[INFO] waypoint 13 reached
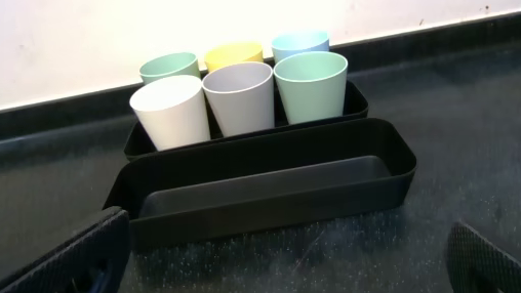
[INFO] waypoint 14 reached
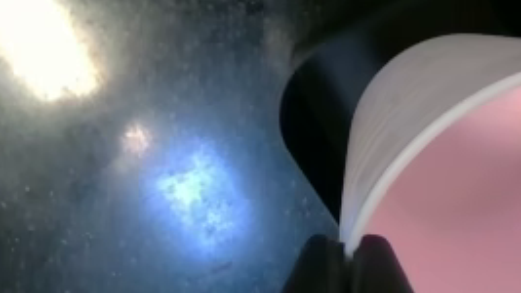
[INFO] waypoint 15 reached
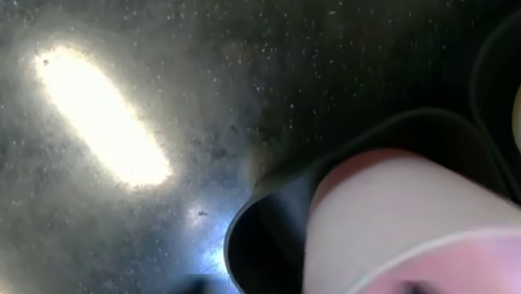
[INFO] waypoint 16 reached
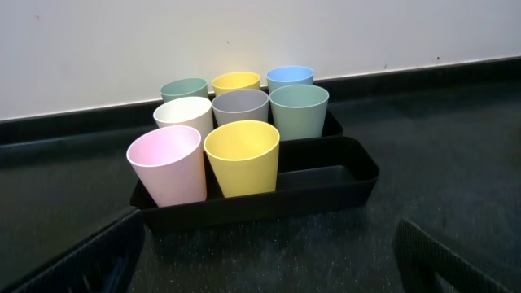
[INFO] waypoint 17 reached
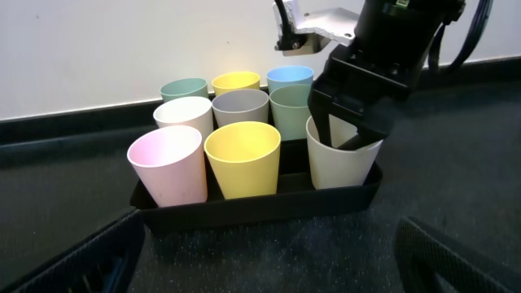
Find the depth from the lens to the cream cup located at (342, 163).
Estimated at 9.9 in.

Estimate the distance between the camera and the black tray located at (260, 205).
About 10.4 in from the camera.

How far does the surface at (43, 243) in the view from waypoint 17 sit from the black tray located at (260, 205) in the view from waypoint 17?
9.6 in or so.

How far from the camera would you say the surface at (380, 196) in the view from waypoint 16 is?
Somewhere near 11.7 in.

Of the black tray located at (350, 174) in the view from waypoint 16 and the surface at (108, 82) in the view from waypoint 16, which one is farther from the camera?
I think the surface at (108, 82) in the view from waypoint 16.

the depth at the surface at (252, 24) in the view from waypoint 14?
Estimated at 8.0 in.

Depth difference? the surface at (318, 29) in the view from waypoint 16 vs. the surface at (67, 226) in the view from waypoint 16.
by 5.7 in

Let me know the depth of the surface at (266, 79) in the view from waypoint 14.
About 8.2 in.

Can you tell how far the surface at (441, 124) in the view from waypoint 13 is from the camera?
14.4 in or so.

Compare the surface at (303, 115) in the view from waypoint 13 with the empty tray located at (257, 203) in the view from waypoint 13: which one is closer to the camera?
The empty tray located at (257, 203) in the view from waypoint 13 is in front.

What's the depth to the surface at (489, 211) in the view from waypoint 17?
Looks like 10.4 in.

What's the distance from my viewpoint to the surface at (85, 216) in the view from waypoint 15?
I'd estimate 6.9 in.

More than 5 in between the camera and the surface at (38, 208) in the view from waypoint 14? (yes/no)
Yes.

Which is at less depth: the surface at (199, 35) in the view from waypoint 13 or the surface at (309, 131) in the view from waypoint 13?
I'd say the surface at (309, 131) in the view from waypoint 13.

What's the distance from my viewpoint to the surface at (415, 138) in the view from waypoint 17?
About 15.2 in.

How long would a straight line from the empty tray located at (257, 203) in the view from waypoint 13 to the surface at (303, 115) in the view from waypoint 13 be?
About 4.8 in.

